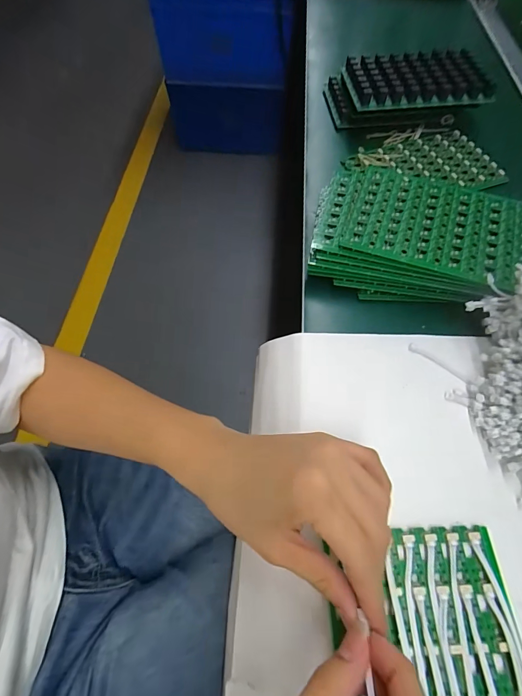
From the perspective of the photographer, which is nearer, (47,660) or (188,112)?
(47,660)

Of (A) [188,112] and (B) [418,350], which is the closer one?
(B) [418,350]

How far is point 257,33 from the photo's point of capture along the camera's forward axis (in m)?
1.155

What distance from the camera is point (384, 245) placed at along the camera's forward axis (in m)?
0.323

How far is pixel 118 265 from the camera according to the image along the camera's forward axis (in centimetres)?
207.8

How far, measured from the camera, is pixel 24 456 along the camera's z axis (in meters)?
0.385

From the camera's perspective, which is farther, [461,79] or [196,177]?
[196,177]

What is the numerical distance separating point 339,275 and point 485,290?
0.431 feet

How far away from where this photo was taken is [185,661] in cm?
28.6

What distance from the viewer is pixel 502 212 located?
33.4 centimetres

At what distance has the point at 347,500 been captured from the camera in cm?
18.5

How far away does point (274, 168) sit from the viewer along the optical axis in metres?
1.706

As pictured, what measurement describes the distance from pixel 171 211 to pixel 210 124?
0.583 metres

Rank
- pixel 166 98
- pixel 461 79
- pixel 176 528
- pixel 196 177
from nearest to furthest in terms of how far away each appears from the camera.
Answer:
pixel 176 528, pixel 461 79, pixel 166 98, pixel 196 177

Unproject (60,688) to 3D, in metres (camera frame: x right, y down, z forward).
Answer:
(-0.171, 0.289, 0.293)

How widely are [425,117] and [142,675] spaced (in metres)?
0.690

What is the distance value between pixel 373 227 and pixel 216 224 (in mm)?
1814

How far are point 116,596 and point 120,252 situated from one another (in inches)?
82.53

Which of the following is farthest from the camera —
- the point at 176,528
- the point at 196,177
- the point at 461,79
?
the point at 196,177

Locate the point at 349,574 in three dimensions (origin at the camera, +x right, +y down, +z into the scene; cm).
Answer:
(4.5, 11.6, 17.5)

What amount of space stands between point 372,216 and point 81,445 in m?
0.354

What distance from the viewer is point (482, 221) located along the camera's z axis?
1.085 ft

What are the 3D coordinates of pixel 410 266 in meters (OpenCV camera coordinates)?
(0.140, -0.076, 0.316)
